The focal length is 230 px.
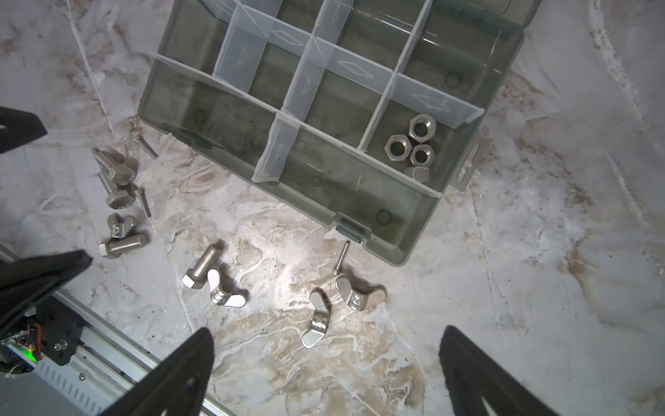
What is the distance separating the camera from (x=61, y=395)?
339mm

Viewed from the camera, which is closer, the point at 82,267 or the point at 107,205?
the point at 82,267

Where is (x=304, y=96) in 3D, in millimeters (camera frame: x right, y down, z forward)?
(-22, -98, 222)

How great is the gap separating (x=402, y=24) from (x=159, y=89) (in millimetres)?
253

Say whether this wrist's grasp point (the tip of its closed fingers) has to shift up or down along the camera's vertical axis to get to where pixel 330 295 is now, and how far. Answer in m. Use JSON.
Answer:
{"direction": "down", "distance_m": 0.043}

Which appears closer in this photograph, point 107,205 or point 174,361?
point 174,361

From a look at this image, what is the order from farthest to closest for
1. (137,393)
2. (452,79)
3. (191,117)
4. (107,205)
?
(107,205) → (191,117) → (452,79) → (137,393)

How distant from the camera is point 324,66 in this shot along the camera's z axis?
0.763 feet

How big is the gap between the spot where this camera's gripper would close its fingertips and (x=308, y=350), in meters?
0.206

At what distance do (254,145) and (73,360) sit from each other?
39.3 centimetres

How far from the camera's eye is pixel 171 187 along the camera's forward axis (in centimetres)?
29.2

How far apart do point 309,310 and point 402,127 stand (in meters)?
0.212

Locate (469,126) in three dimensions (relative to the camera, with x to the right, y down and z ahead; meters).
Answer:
(0.120, -0.063, 0.197)

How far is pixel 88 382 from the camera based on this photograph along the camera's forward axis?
0.328 meters

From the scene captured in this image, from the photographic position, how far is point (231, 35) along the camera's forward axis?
20.4 cm

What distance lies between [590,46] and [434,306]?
262mm

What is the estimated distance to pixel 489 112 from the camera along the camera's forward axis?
0.733ft

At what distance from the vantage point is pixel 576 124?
211 millimetres

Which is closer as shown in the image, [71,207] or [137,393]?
[137,393]

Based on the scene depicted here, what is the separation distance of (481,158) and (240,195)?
10.22 inches

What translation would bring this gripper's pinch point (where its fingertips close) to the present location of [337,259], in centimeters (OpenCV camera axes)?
(1.2, 0.4, 16.4)

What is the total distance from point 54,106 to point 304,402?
0.489 metres

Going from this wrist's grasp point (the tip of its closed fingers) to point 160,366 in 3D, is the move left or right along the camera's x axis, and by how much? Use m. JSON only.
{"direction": "left", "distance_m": 0.050}

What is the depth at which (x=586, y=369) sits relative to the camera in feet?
0.720

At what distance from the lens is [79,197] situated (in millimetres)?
320

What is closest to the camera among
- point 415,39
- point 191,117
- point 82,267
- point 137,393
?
point 137,393

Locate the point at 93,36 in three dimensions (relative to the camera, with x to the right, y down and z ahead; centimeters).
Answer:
(-30.2, -20.6, 30.1)
